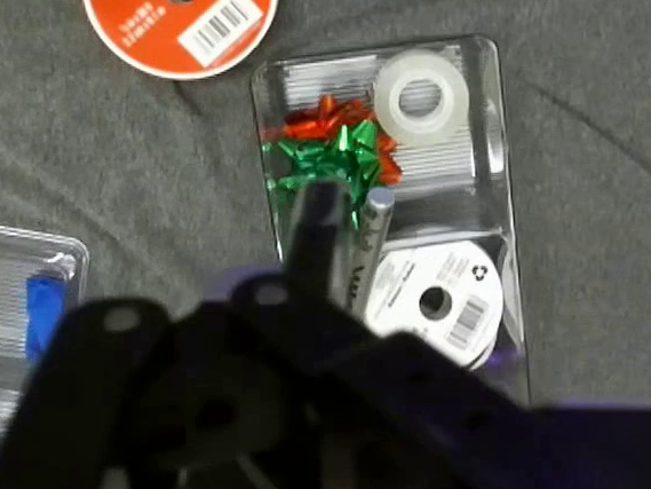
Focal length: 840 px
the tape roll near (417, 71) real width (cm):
5.4
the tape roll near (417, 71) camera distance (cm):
47.0
